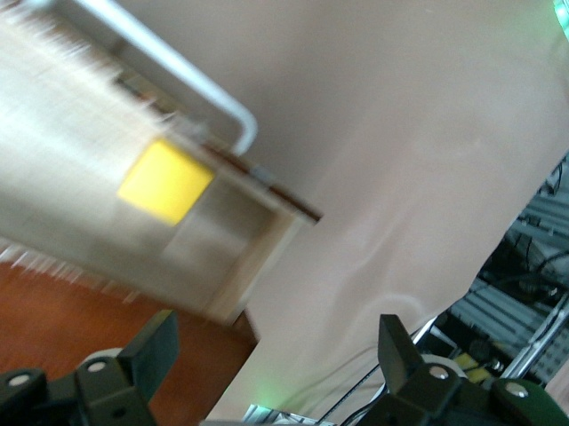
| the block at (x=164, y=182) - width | 5.3 centimetres. |
